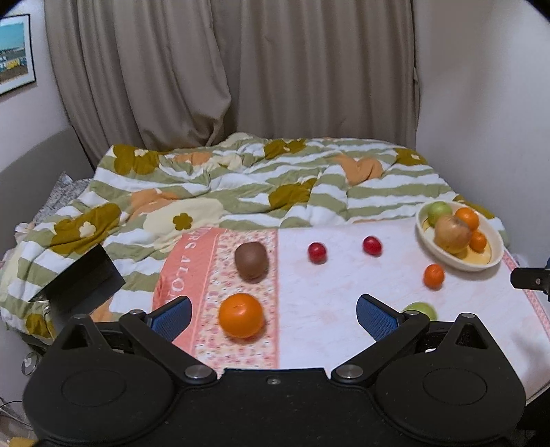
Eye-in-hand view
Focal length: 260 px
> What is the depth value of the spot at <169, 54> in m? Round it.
Roughly 1.01 m.
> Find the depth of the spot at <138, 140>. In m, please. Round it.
Roughly 1.32 m.
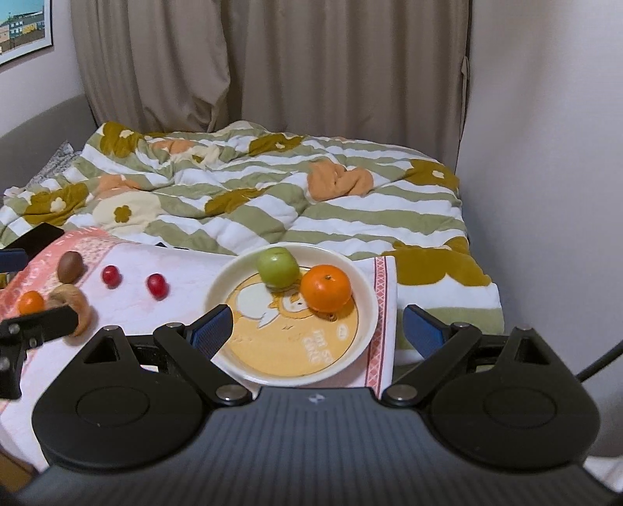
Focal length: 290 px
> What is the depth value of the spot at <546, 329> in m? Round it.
Roughly 0.50 m.
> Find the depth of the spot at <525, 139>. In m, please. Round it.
Roughly 0.63 m.
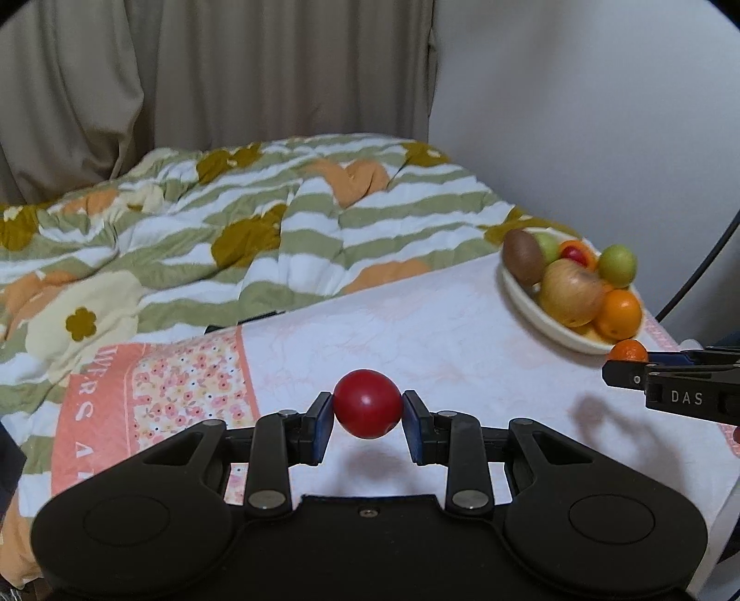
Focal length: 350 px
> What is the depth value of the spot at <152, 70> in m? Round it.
Roughly 0.74 m.
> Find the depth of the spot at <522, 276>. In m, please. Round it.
Roughly 0.32 m.
